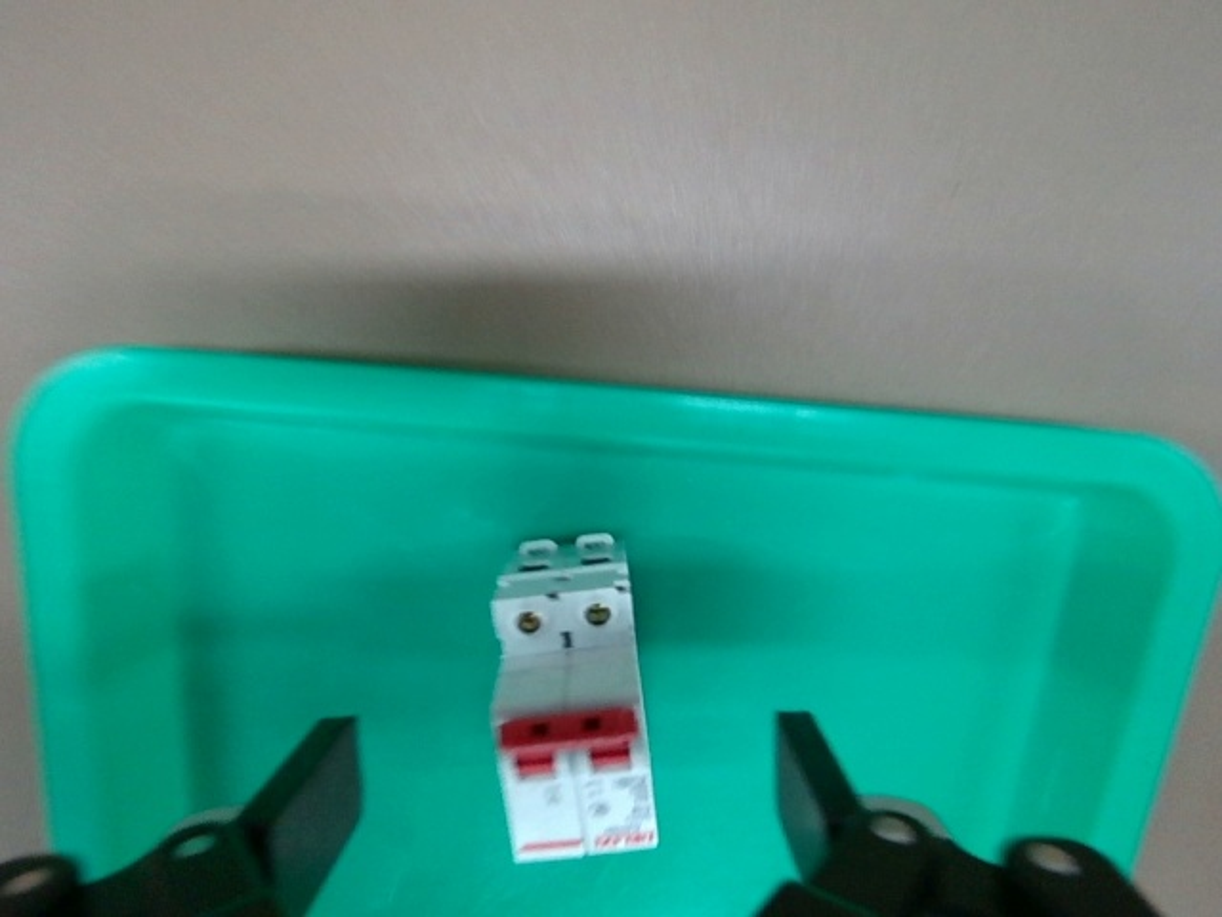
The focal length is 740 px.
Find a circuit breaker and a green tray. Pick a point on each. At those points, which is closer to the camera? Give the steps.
Circuit breaker: pixel (566, 715), depth ≈ 17.1 cm
Green tray: pixel (285, 497), depth ≈ 22.5 cm
Depths: 17.1 < 22.5
Answer: circuit breaker
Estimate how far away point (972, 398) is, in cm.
22.3
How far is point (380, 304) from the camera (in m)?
0.212
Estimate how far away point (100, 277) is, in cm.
20.8
